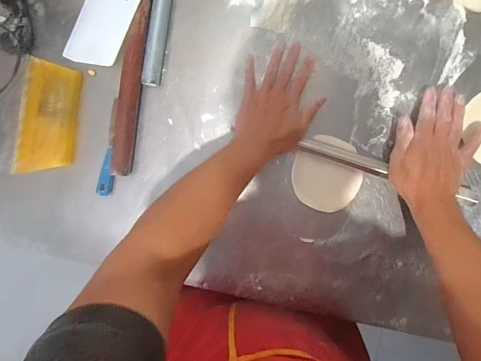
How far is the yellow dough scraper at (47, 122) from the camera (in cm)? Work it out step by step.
Edges: (50, 62), (35, 172)
True size ≈ 17.3 cm
Size in the image = √((50 − 35)² + (172 − 62)²) = 111 px
Focal length ≈ 310 px
Distance from the camera = focal length × true size / size in the image = 310 × 17.3 / 111 = 48.3 cm
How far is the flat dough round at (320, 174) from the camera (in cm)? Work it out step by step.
Edges: (326, 135), (327, 213)
True size ≈ 11.4 cm
Size in the image = √((327 − 326)² + (213 − 135)²) = 78 px
Distance from the camera = focal length × true size / size in the image = 310 × 11.4 / 78 = 45.3 cm
